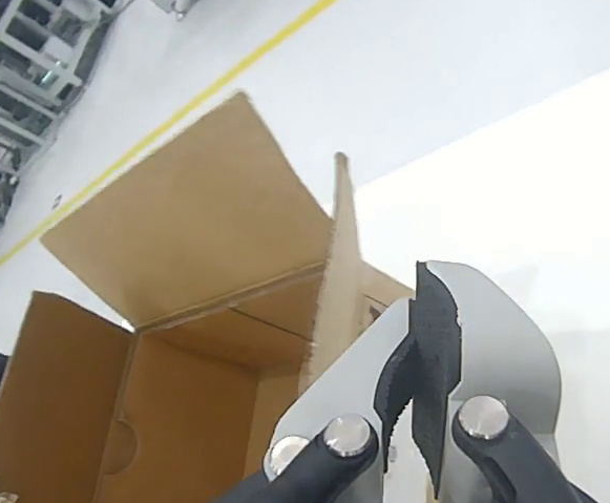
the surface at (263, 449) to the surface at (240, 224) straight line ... 303 mm
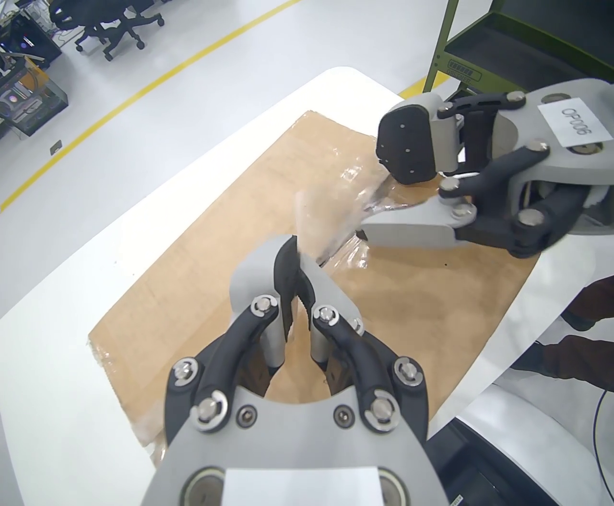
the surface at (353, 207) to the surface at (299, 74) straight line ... 1643 mm
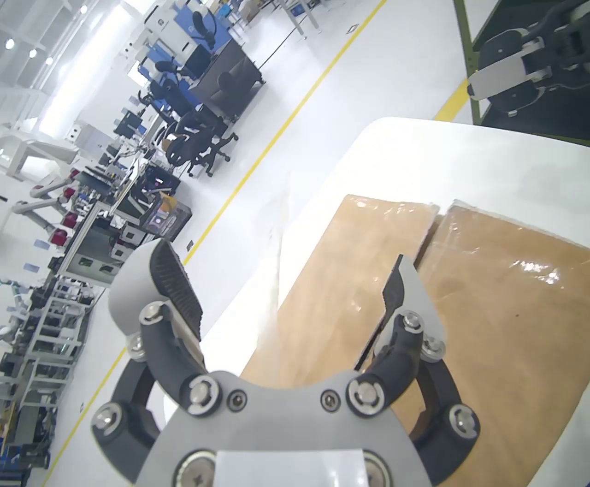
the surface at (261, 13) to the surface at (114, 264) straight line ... 6898 mm
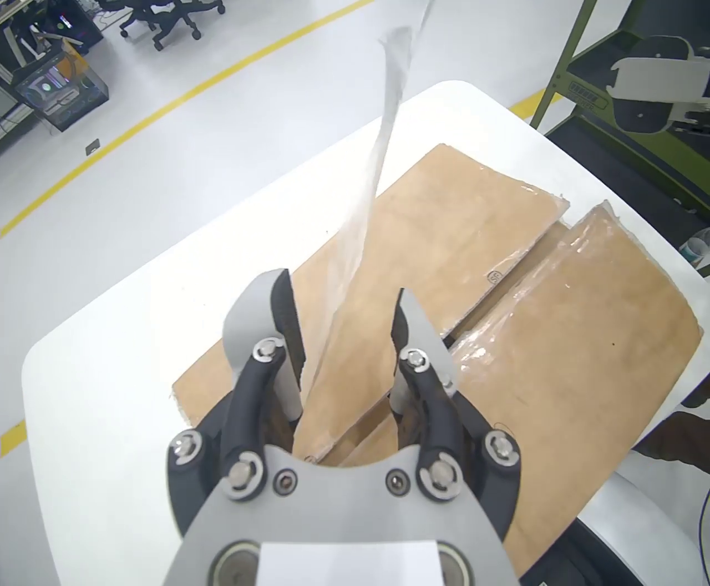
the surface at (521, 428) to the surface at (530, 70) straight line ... 1868 mm
